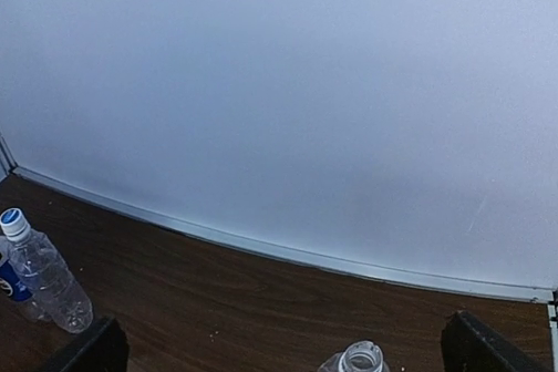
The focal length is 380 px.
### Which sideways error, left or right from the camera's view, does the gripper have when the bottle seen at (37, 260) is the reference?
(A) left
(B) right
B

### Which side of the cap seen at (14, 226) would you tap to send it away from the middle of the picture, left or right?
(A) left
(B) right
B

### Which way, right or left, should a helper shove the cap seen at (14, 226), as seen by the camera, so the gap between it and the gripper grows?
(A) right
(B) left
B

